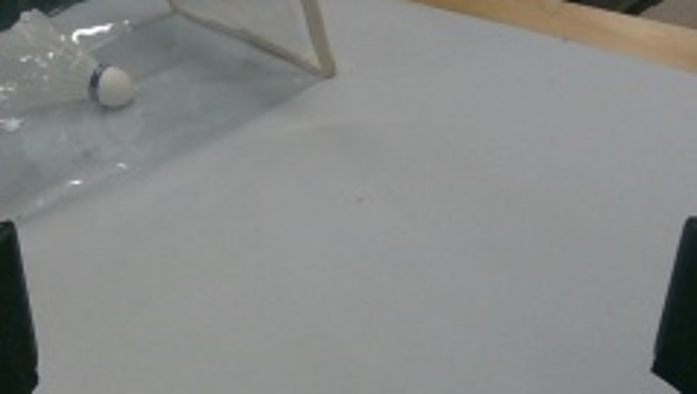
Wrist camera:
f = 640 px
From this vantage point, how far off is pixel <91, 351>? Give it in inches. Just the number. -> 9.9
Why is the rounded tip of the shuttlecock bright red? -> The rounded tip is actually white, with a dark blue band next to it.
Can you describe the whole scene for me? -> A pale grey surface fills most of the view, with a shuttlecock and some clear plastic at the upper left. Near the top there is part of a thin, light-coloured frame, and a strip of light wood runs along the upper right edge. Dark gripper fingers show at the left and right sides.
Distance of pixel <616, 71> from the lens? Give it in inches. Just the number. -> 15.4
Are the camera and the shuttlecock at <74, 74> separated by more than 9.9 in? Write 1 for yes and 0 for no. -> 1
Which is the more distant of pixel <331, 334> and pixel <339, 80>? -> pixel <339, 80>
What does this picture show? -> It shows a mostly bare, pale surface seen between two dark gripper fingers, with a shuttlecock and clear plastic in the upper left corner.
